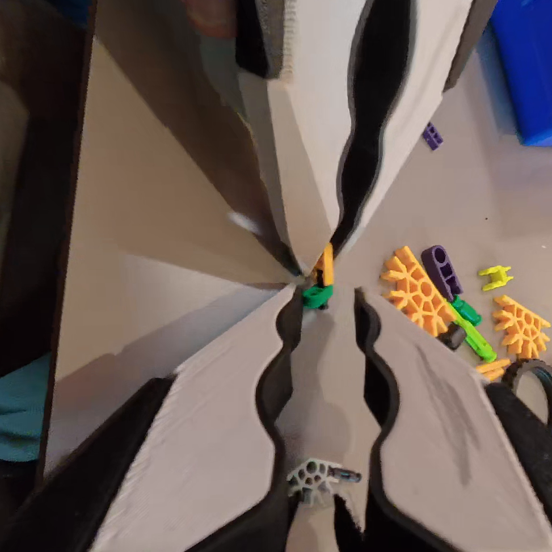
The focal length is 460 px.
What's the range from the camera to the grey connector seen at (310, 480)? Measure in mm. It's 137 millimeters away.
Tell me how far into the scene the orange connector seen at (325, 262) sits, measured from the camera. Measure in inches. The depth is 5.9 inches.
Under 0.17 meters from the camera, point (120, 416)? yep
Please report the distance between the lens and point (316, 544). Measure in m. 0.134 meters from the camera.
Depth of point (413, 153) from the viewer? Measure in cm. I'd estimate 20.2 centimeters.
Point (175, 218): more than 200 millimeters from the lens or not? nope
